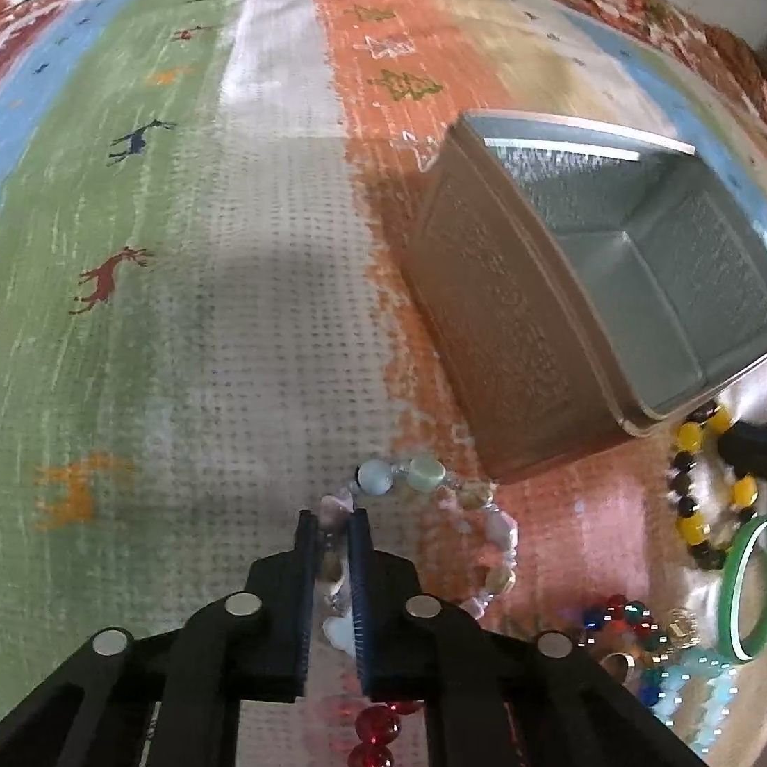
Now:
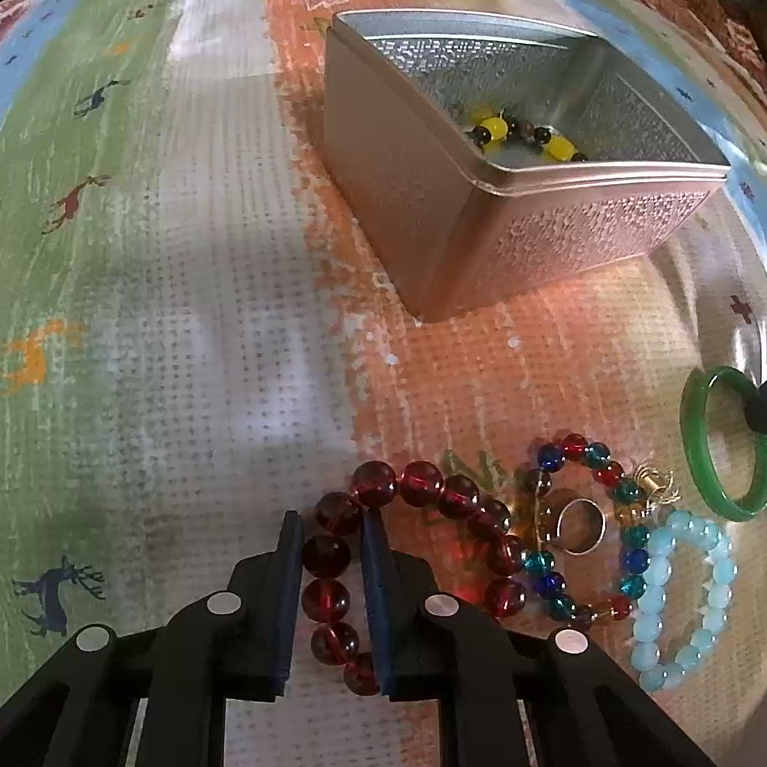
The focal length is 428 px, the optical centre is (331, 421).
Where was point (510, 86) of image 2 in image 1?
[600, 198]
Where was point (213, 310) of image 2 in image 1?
[282, 463]
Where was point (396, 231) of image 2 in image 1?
[492, 400]
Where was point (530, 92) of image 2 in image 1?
[615, 203]
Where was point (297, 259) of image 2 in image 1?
[376, 412]
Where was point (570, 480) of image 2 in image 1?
[608, 633]
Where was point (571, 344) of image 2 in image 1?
[627, 505]
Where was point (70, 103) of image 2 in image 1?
[105, 141]
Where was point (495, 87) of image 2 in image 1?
[586, 199]
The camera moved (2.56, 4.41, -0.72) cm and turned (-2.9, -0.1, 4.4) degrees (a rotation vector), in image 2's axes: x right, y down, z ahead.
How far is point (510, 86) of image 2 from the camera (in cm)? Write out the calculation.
In image 1: (600, 198)
Lens distortion: too large to triangulate
Estimated depth ≈ 13.9 cm
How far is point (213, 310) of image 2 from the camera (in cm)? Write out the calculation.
In image 1: (282, 463)
Lens distortion: small
With the camera's turn undone = (282, 463) rotated by (2.9, 0.1, -4.4) degrees = (285, 445)
Disparity in y = 445 − 310 = 135 px
Pixels from centre = 445 − 421 = 24 px
Depth = (focal length × move down − pixels from centre × move ahead) / disparity = (428 × 4.41 − 24 × (-0.72)) / 135 = (1887.48 − (-17.28)) / 135 = 1904.76 / 135 = 14.1 cm
